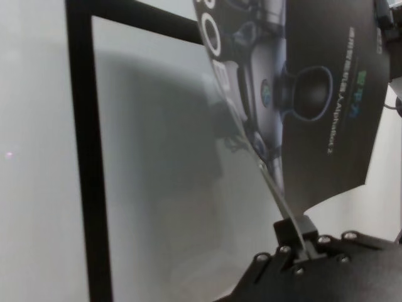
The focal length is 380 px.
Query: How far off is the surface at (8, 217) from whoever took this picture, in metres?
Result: 0.208 m.
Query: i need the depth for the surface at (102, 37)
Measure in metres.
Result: 0.251 m.
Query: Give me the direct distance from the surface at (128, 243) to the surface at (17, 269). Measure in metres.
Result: 0.079 m.
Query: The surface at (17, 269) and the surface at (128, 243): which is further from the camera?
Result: The surface at (128, 243).
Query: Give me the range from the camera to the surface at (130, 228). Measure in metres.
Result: 0.276 m.
